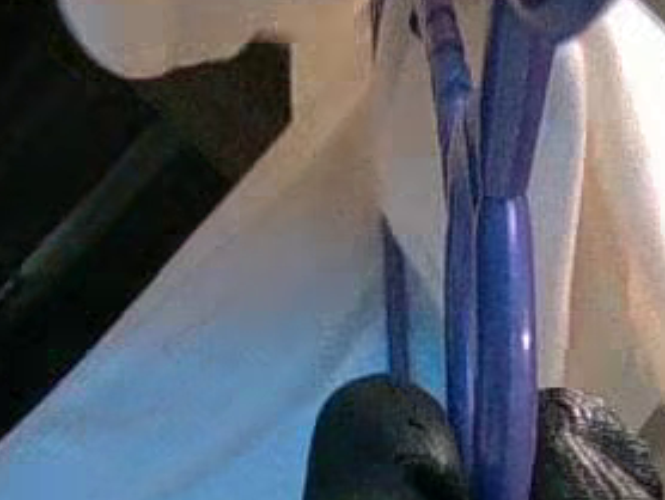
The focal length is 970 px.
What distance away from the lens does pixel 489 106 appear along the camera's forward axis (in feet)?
0.248

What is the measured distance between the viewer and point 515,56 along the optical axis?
0.231ft

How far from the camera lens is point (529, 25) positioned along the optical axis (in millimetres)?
65

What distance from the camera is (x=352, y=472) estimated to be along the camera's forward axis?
0.072 m

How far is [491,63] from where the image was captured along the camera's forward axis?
73mm

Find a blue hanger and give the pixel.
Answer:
(498, 135)

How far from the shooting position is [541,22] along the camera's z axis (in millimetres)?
64

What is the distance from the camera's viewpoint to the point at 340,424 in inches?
3.05

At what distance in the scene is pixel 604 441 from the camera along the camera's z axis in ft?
0.255
